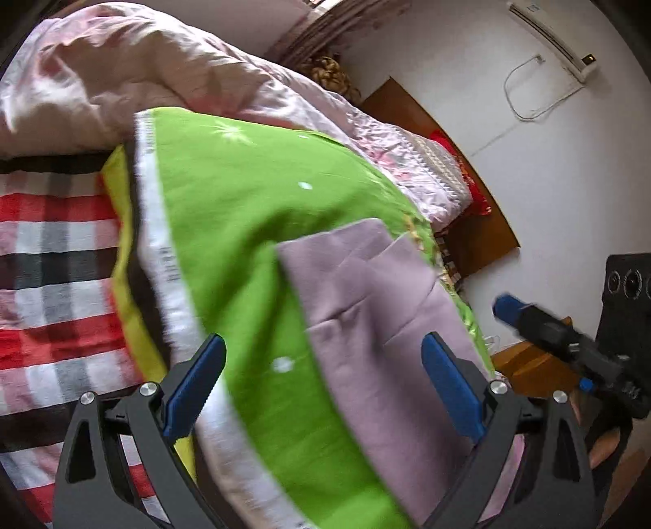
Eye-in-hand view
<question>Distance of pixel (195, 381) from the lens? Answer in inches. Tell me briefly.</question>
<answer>Pixel (195, 381) is at a depth of 3.1in.</answer>
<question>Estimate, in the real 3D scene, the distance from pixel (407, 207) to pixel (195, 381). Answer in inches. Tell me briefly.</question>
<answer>Pixel (407, 207) and pixel (195, 381) are 14.8in apart.</answer>
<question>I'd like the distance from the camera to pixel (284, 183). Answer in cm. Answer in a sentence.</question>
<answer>From where the picture was taken, pixel (284, 183) is about 20.8cm away.</answer>
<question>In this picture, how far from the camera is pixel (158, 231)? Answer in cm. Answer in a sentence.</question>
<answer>Seen from the camera, pixel (158, 231) lies at a depth of 14.2cm.</answer>
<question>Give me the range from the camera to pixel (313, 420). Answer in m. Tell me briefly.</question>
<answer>Pixel (313, 420) appears at a camera distance of 0.136m.</answer>
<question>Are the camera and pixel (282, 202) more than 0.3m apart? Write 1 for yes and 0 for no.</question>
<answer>0</answer>
